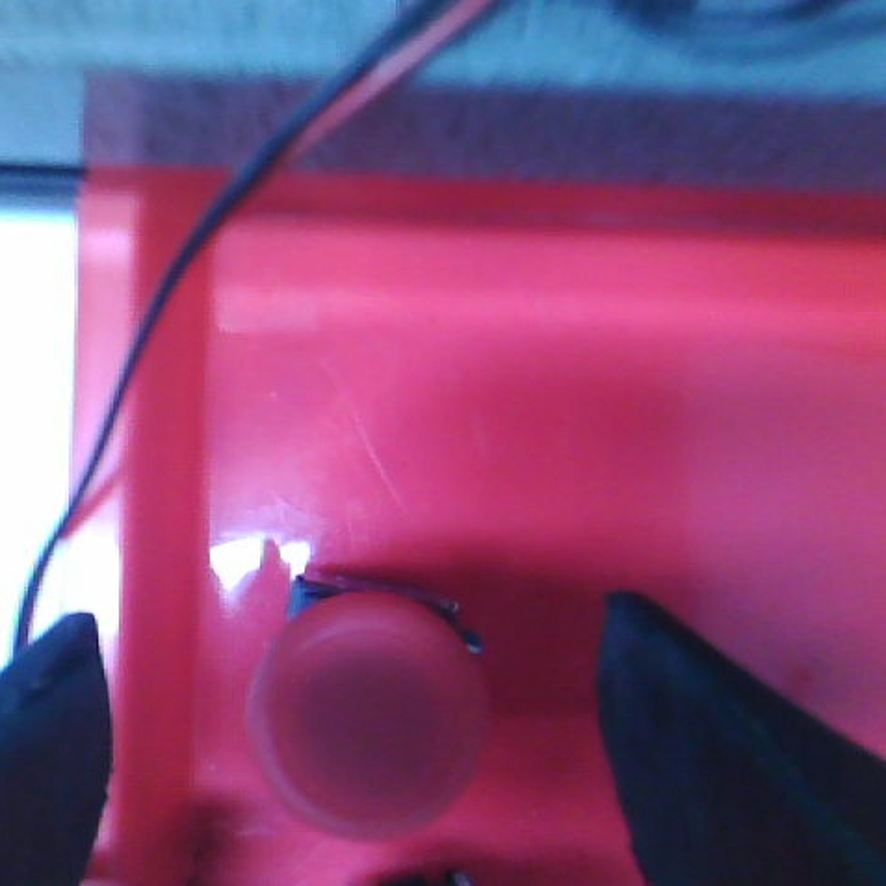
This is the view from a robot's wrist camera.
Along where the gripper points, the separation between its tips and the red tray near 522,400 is 9.5 centimeters.
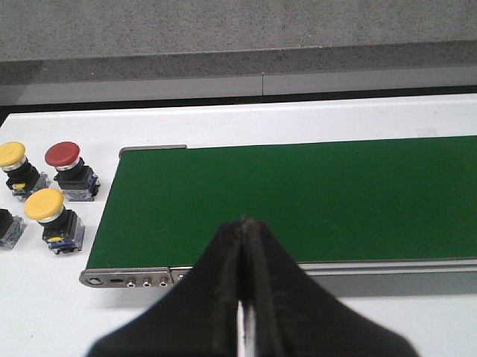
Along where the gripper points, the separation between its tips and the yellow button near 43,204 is 23.7 centimeters.
